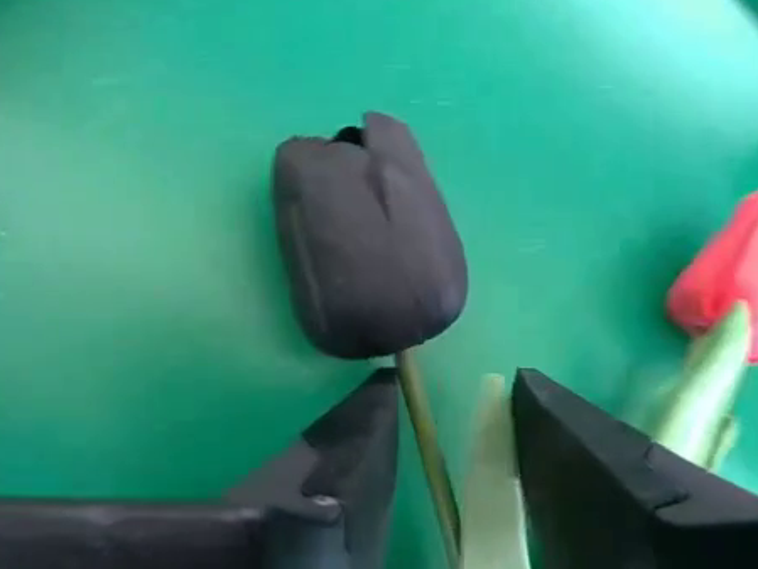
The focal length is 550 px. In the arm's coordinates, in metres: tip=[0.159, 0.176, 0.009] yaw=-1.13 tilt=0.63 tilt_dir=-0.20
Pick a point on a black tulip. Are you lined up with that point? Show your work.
Black tulip: at (368, 242)
Where the gripper would land if lowered vertically: (434, 392)
Gap right in the picture ~ -0.021 m
Gap up in the picture ~ 0.025 m
Picture right, in the arm's axes = (cos(yaw), sin(yaw)) = (cos(-1.13), sin(-1.13)) = (0.427, -0.904)
Picture up, in the arm's axes = (-sin(yaw), cos(yaw)) = (0.904, 0.427)
Move = gap right * picture right + gap up * picture up = -0.021 * (0.427, -0.904) + 0.025 * (0.904, 0.427) = (0.014, 0.030) m
Goal = tip + move = (0.159, 0.176) + (0.014, 0.030) = (0.173, 0.206) m
Distance to move = sqrt(0.014**2 + 0.030**2) = 0.033 m
Lined up (within 0.02 m)? 0.033 >= 0.02, so no
